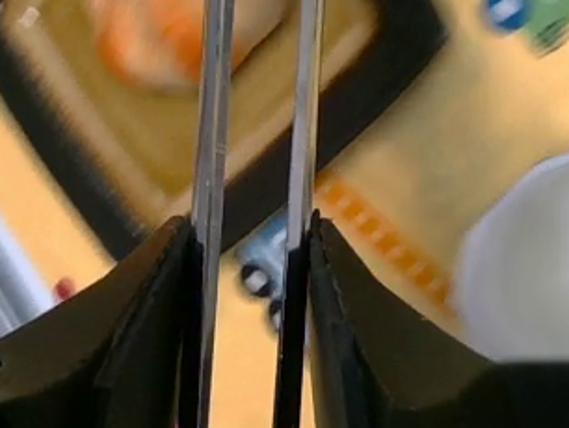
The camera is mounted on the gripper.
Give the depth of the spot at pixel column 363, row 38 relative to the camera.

29.0 cm from the camera.

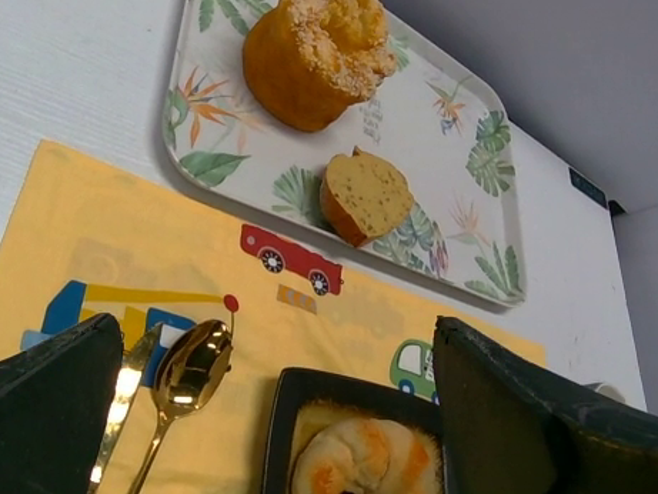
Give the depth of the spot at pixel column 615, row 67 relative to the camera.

71.3 cm from the camera.

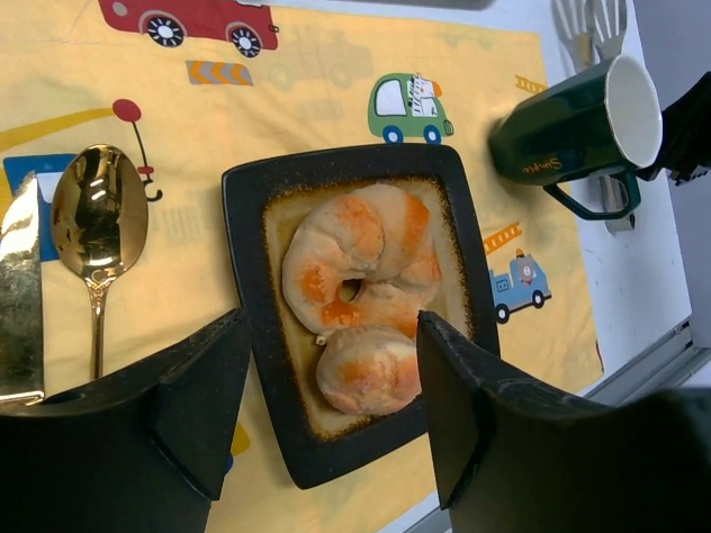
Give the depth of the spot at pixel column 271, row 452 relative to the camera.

26.6 cm from the camera.

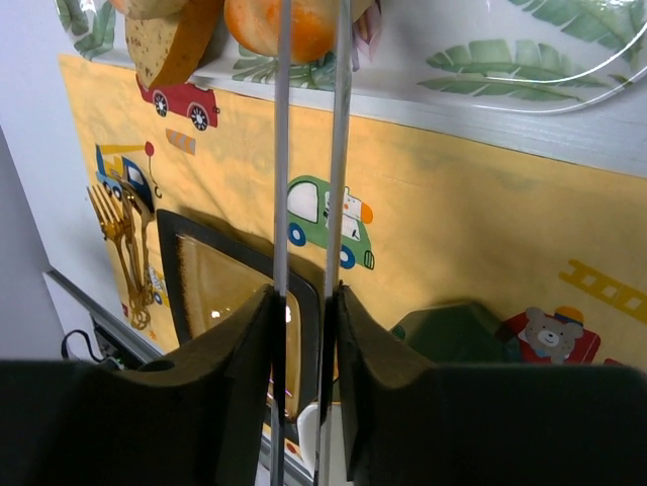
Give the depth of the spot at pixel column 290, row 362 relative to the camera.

35.6 cm from the camera.

